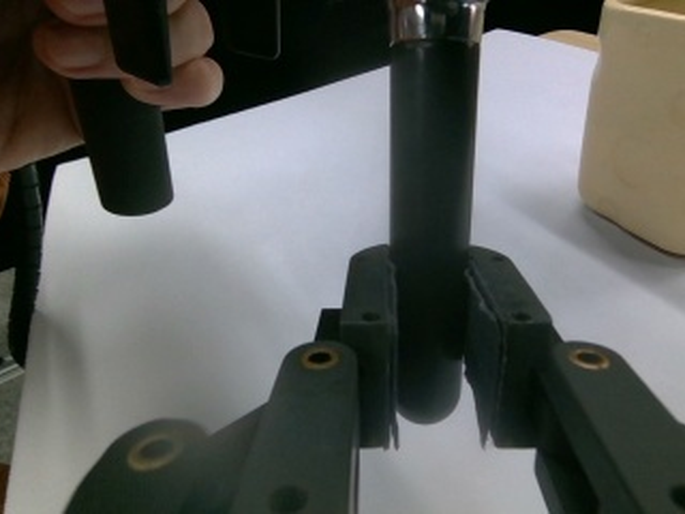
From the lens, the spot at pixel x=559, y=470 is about 2.5in away.
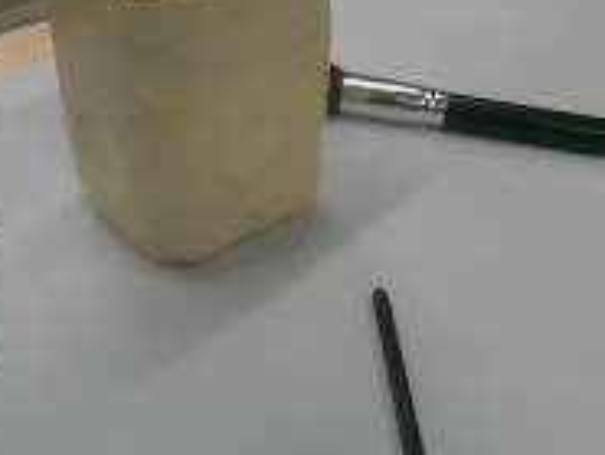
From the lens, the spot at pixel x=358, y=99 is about 13.5in away.
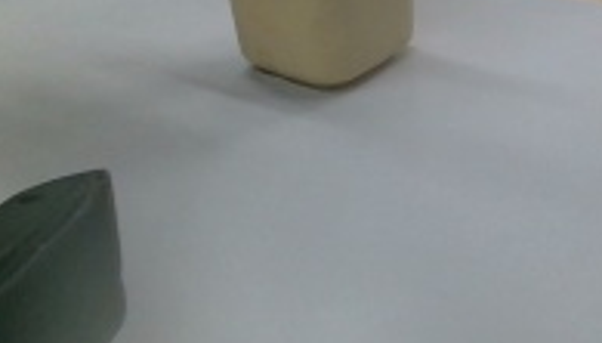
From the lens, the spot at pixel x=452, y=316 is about 8.4in away.
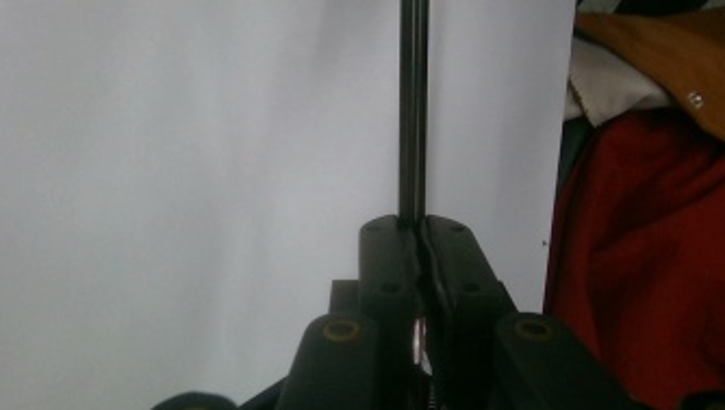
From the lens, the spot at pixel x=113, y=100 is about 7.3in away.
